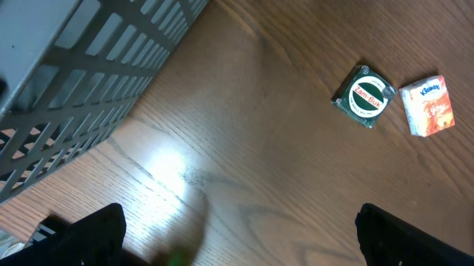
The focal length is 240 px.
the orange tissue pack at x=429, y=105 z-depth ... 323 mm
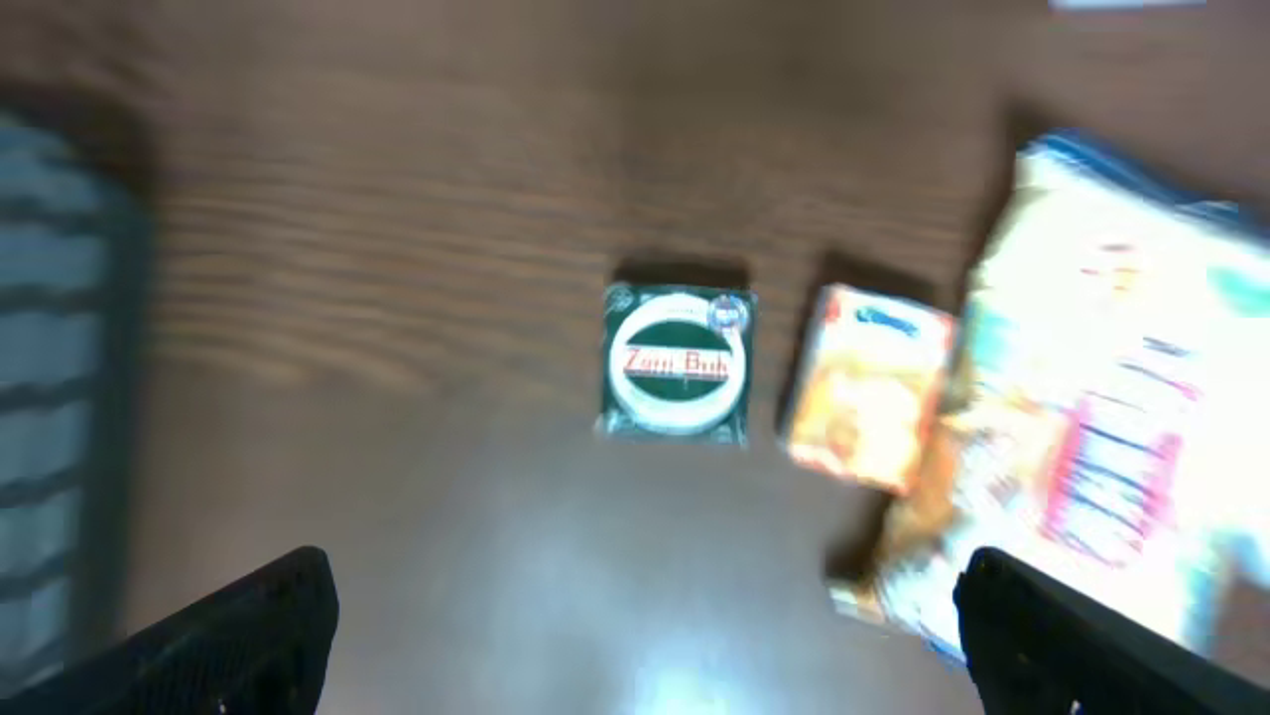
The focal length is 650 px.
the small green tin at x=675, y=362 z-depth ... 267 mm
